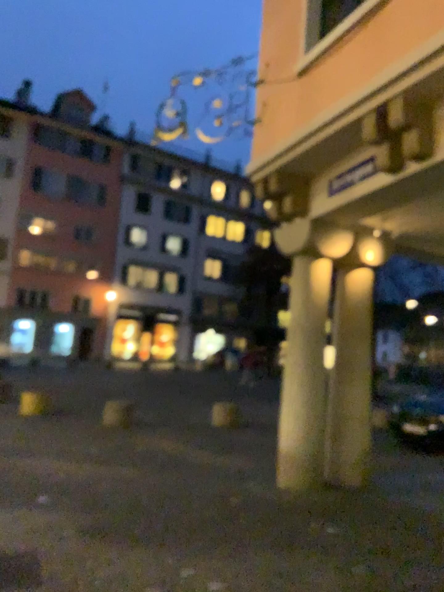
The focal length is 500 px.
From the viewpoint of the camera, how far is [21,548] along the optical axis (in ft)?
10.9

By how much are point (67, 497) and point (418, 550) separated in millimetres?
2912

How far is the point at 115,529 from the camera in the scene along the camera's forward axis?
12.1 feet

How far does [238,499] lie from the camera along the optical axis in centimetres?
469

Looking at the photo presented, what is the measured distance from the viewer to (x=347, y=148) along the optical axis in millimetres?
4777

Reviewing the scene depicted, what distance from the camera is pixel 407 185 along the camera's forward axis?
4.40 metres

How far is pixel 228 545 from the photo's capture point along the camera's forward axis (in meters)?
3.54

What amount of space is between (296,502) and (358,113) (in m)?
3.62

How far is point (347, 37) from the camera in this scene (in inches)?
181

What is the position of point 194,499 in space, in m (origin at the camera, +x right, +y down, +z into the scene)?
(-0.24, 1.89, 4.54)

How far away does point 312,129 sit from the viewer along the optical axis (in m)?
4.92

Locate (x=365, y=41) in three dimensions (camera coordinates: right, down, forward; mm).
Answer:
(1240, -2131, 4332)

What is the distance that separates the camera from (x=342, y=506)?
493cm

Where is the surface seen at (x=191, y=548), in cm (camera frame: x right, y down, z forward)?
(-20, 176, 344)
